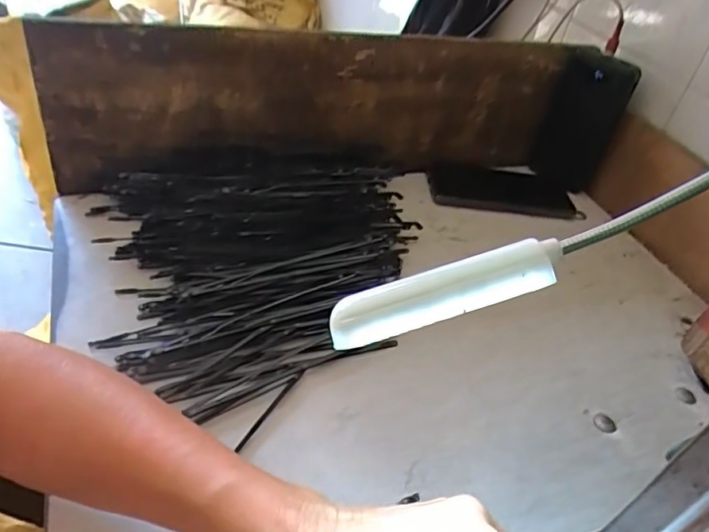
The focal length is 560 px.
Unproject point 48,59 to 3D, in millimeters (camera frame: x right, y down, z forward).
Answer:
(-248, -168, 452)

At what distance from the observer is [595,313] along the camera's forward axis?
1.696 feet

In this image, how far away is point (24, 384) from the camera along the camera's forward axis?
0.265 meters

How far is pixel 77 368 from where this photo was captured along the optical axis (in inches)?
11.07

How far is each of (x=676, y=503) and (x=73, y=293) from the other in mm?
425

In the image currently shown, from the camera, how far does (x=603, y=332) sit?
19.75 inches

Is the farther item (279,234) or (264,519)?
(279,234)

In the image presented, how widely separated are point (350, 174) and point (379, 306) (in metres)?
0.393

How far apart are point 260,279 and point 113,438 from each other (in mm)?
221

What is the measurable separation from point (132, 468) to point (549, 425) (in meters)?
0.295

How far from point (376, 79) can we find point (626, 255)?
325mm

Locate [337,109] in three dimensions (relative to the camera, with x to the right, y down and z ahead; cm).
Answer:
(-1.8, -16.6, 58.8)

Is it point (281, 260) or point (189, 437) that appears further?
point (281, 260)

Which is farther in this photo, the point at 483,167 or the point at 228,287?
the point at 483,167

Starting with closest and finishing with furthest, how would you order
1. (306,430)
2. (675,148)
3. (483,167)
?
(306,430), (675,148), (483,167)

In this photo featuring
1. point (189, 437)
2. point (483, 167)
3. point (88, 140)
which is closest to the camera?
point (189, 437)

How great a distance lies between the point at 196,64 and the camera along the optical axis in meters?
0.490

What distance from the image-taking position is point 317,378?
0.411 m

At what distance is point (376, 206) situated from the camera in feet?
1.810

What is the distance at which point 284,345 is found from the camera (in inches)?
16.61

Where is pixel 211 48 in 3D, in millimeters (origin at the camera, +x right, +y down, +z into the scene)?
(-123, -187, 479)

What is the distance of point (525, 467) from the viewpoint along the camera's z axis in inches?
15.12

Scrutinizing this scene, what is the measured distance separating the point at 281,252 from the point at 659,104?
43.9 cm
